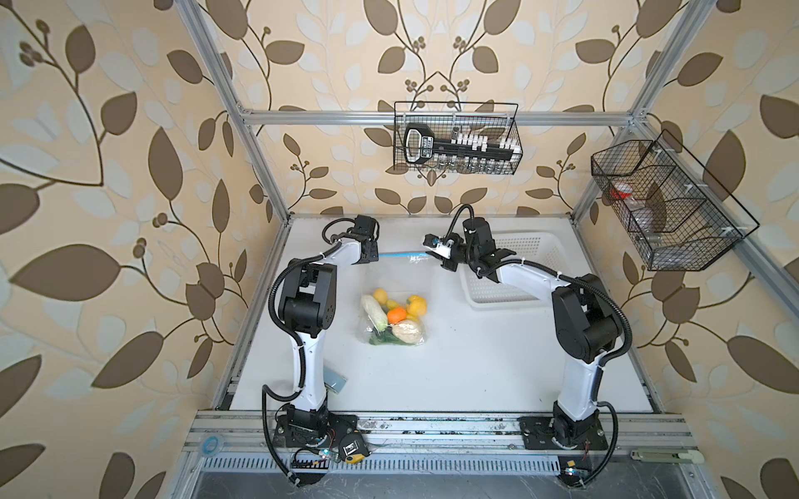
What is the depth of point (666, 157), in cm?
78.7
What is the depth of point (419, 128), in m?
0.822
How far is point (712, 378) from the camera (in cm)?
71.2
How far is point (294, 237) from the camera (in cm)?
118.3
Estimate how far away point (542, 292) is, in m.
0.584
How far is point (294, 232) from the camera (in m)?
1.208
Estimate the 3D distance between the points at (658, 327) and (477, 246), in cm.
58.8
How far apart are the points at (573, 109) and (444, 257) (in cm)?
60.9
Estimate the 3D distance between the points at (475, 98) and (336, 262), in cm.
63.9
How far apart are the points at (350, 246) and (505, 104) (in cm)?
61.9
